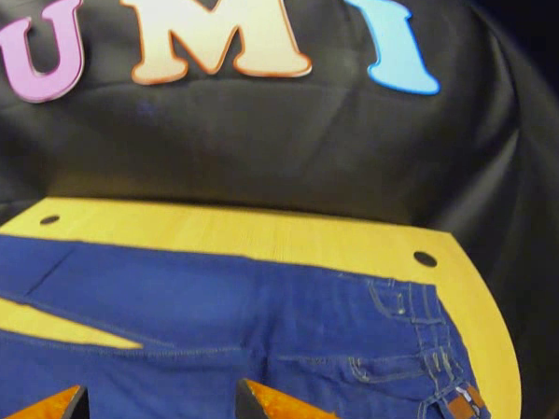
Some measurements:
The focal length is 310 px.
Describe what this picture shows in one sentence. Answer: A pair of blue jeans is laid out on a light wooden table, with a black covering behind it that has colourful letters on it and orange-tipped gripper fingers at the bottom edge.
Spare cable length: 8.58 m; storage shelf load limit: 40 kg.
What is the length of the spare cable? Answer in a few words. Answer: 8.58 m
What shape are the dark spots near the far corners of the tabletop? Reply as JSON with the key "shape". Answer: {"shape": "oval"}
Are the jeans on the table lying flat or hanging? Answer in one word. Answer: Flat
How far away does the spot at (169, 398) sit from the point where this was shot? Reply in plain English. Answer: 0.206m.
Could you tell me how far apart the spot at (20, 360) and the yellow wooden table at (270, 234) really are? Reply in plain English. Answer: ~0.443m
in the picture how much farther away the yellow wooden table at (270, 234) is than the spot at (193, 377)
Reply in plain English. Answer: Estimated 0.295m.
